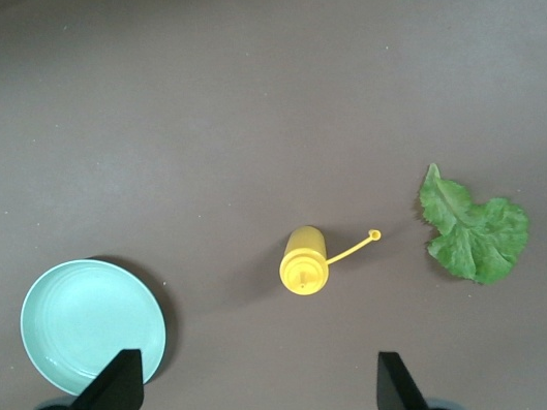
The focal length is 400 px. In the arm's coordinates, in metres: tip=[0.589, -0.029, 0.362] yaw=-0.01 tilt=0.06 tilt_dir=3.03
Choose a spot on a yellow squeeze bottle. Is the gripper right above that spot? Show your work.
Yellow squeeze bottle: at (304, 265)
Going straight down, the gripper lands at: (291, 246)
Error right in the picture ~ 0.014 m
Error up in the picture ~ -0.012 m
Picture right, in the arm's axes = (cos(yaw), sin(yaw)) = (cos(-0.01), sin(-0.01)) = (1.000, -0.010)
Picture up, in the arm's axes = (-sin(yaw), cos(yaw)) = (0.010, 1.000)
Move = error right * picture right + error up * picture up = 0.014 * (1.000, -0.010) + (-0.012) * (0.010, 1.000) = (0.014, -0.012) m
New position = tip + move = (0.589, -0.029) + (0.014, -0.012) = (0.603, -0.041) m
Distance to move = sqrt(0.014**2 + (-0.012)**2) = 0.018 m
Lined up (within 0.02 m)? 0.018 < 0.02, so yes
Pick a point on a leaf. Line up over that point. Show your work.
Leaf: at (479, 245)
Going straight down, the gripper lands at: (291, 246)
Error right in the picture ~ 0.234 m
Error up in the picture ~ -0.021 m
Picture right, in the arm's axes = (cos(yaw), sin(yaw)) = (cos(-0.01), sin(-0.01)) = (1.000, -0.010)
Picture up, in the arm's axes = (-sin(yaw), cos(yaw)) = (0.010, 1.000)
Move = error right * picture right + error up * picture up = 0.234 * (1.000, -0.010) + (-0.021) * (0.010, 1.000) = (0.234, -0.023) m
New position = tip + move = (0.589, -0.029) + (0.234, -0.023) = (0.823, -0.052) m
Distance to move = sqrt(0.234**2 + (-0.023)**2) = 0.235 m
Lined up before moving (within 0.02 m)? 0.235 >= 0.02, so no
